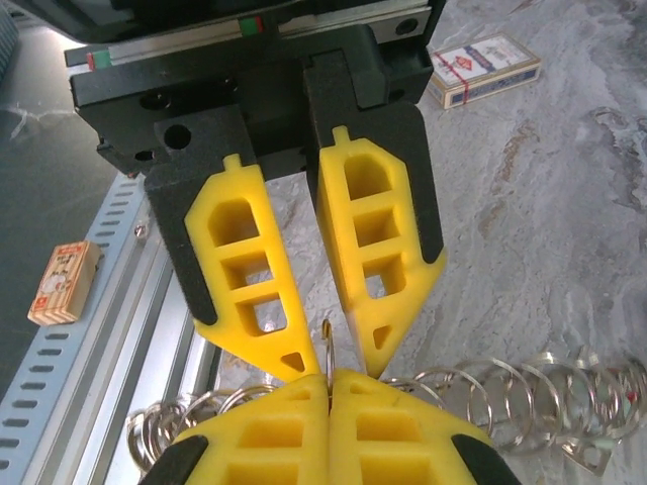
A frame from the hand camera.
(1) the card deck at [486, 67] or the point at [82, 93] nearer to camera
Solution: The point at [82, 93]
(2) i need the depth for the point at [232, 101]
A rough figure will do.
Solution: About 10cm
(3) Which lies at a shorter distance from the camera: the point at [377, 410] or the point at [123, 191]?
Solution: The point at [377, 410]
